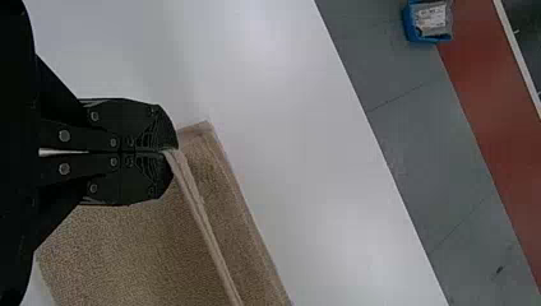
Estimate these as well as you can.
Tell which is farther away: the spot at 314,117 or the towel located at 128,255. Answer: The spot at 314,117, it's more distant.
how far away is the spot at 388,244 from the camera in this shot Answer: The depth is 34.6 centimeters.
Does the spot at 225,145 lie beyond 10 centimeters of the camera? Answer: yes
